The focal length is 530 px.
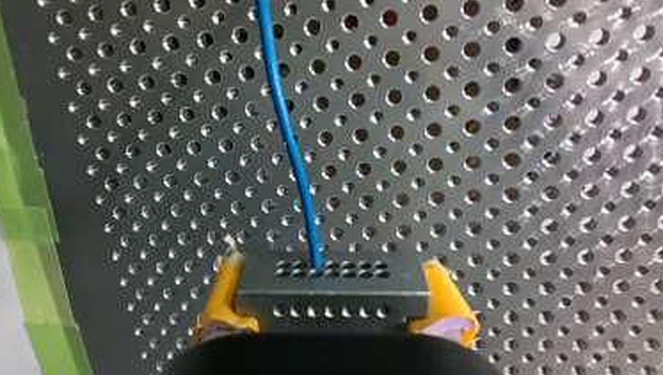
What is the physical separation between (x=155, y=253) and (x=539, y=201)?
0.24 m

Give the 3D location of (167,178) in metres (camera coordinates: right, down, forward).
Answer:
(-0.101, -0.005, 0.331)

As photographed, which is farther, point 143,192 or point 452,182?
point 143,192

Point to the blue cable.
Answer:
[290,132]

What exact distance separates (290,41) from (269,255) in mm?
188

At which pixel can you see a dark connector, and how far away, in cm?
(333,283), 11.2 cm

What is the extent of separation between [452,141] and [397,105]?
0.04 meters

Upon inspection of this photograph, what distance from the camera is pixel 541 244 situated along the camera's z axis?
1.005ft

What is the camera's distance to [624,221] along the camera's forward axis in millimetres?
296

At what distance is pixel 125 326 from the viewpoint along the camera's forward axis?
14.80 inches

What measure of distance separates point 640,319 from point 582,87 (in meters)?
0.14

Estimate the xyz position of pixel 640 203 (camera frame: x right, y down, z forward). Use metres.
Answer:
(0.166, 0.009, 0.290)

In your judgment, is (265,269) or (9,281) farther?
(9,281)

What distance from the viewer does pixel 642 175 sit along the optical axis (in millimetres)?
284

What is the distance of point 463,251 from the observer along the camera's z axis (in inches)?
12.41

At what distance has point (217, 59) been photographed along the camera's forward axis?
0.30 metres

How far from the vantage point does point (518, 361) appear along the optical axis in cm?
33.6

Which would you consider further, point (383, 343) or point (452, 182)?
point (452, 182)

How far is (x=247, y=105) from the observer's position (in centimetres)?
30.5
